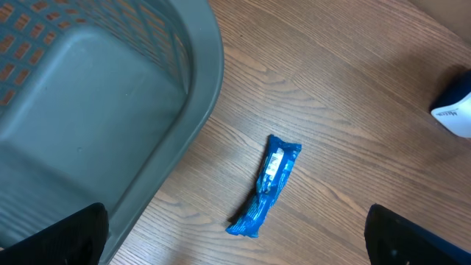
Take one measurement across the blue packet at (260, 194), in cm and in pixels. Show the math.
Physical span ≈ 18.0 cm
Endpoints: (242, 235), (285, 143)
Apparent span = √((285 − 242)² + (235 − 143)²) = 102 px
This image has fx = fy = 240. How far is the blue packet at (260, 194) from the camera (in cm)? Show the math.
Depth = focal length × physical span ÷ apparent span = 240 × 18.0 ÷ 102 = 42.4 cm
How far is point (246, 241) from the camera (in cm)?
43.6
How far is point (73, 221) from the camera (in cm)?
7.1
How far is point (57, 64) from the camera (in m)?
0.392
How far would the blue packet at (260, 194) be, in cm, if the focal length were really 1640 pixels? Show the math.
Depth = focal length × physical span ÷ apparent span = 1640 × 18.0 ÷ 102 = 289.4 cm
